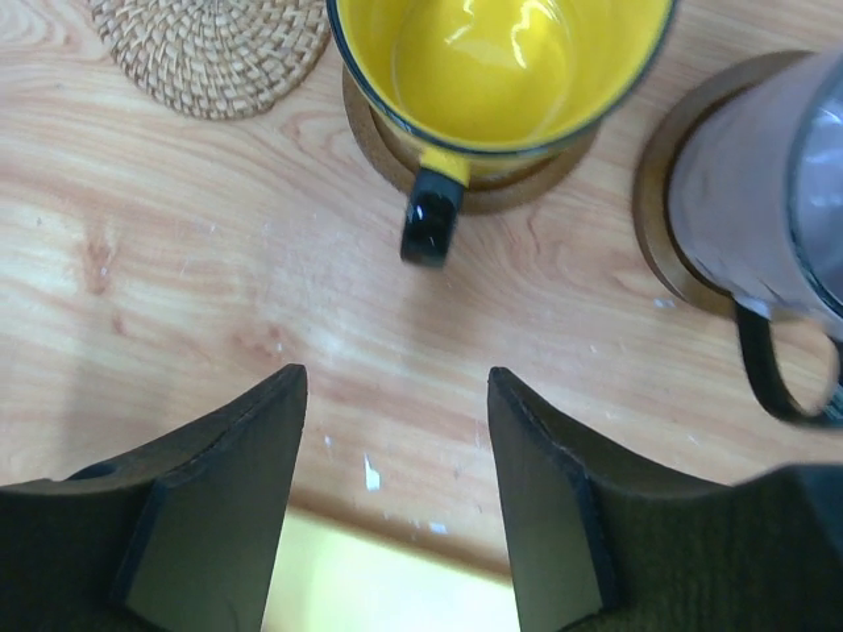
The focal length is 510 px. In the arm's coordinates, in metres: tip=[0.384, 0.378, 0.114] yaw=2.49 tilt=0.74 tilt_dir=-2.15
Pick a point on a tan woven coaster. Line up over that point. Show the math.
Tan woven coaster: at (208, 58)
Where the gripper would land: (417, 330)
Error right in the image: about -0.090 m
Error up in the image: about 0.119 m
Image right, in the arm's axes = (cos(yaw), sin(yaw)) = (cos(2.49), sin(2.49)) = (-0.795, 0.606)
Image up, in the arm's axes = (-sin(yaw), cos(yaw)) = (-0.606, -0.795)
Move = error right * image right + error up * image up = -0.090 * (-0.795, 0.606) + 0.119 * (-0.606, -0.795) = (-0.001, -0.149) m
Goal = tip + move = (0.384, 0.378) + (-0.001, -0.149) = (0.383, 0.229) m
Length of the move = sqrt((-0.001)^2 + (-0.149)^2) = 0.149 m
Lined up before moving (within 0.02 m)? 0.149 >= 0.02, so no
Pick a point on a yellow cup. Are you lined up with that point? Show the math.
Yellow cup: at (488, 84)
Where the gripper would land: (417, 330)
Error right in the image: about 0.030 m
Error up in the image: about 0.104 m
Image right, in the arm's axes = (cos(yaw), sin(yaw)) = (cos(2.49), sin(2.49)) = (-0.795, 0.606)
Image up, in the arm's axes = (-sin(yaw), cos(yaw)) = (-0.606, -0.795)
Move = error right * image right + error up * image up = 0.030 * (-0.795, 0.606) + 0.104 * (-0.606, -0.795) = (-0.087, -0.065) m
Goal = tip + move = (0.384, 0.378) + (-0.087, -0.065) = (0.297, 0.313) m
Length of the move = sqrt((-0.087)^2 + (-0.065)^2) = 0.109 m
Lined up (within 0.02 m)? 0.109 >= 0.02, so no
